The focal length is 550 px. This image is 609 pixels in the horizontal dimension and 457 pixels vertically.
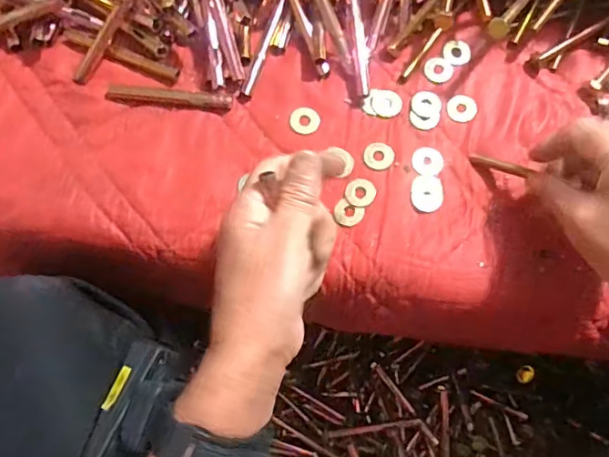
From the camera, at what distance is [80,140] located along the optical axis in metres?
0.41

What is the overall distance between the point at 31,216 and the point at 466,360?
46.0 centimetres

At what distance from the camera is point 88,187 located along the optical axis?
0.40m

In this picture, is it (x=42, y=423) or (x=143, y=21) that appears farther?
(x=143, y=21)

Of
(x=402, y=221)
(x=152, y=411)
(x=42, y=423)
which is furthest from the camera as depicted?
(x=402, y=221)

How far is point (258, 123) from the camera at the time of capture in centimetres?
41.3

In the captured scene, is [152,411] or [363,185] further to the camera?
[363,185]

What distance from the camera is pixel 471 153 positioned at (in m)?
0.40

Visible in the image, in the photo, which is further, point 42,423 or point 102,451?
point 42,423

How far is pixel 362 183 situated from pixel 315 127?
0.185ft

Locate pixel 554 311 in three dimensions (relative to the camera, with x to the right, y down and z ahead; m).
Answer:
(0.180, 0.060, 0.384)

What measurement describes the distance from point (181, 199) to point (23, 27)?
17.9 centimetres

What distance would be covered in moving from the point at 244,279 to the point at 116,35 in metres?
0.24

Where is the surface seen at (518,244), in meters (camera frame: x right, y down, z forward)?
(0.150, 0.011, 0.375)

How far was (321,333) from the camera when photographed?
0.65 m

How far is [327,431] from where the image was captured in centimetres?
57.2

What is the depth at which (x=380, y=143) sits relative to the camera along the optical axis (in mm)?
404

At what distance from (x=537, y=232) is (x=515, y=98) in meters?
0.11

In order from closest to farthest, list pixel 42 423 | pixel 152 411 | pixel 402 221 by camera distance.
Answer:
pixel 152 411 < pixel 42 423 < pixel 402 221

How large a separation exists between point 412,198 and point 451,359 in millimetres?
297

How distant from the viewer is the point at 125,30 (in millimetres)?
415

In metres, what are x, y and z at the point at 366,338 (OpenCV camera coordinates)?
(0.071, 0.125, 0.625)

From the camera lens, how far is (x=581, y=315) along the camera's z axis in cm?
38.0
